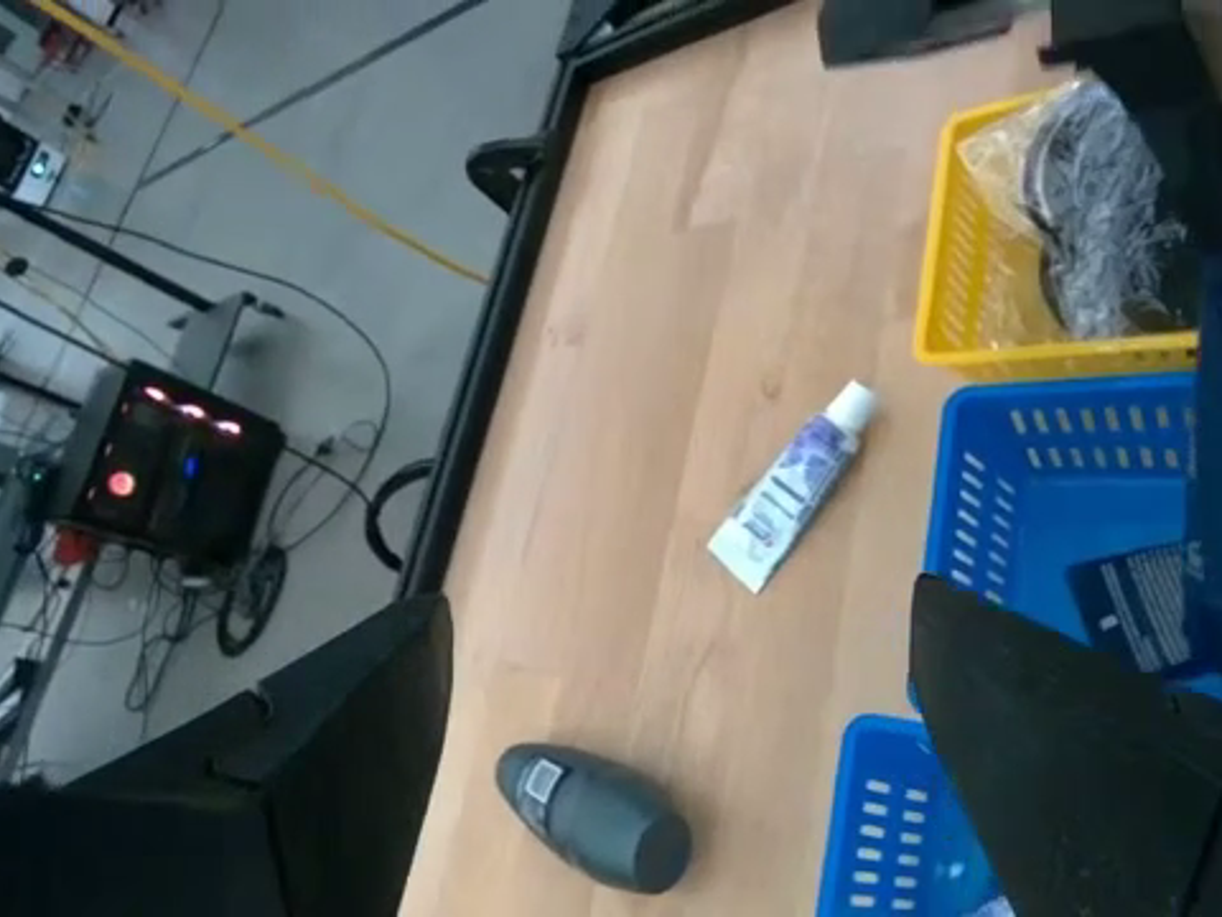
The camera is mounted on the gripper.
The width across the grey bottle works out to 4 centimetres.
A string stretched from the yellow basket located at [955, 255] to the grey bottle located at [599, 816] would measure 26 centimetres.
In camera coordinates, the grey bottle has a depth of 33 centimetres.
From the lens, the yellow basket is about 32 centimetres away.
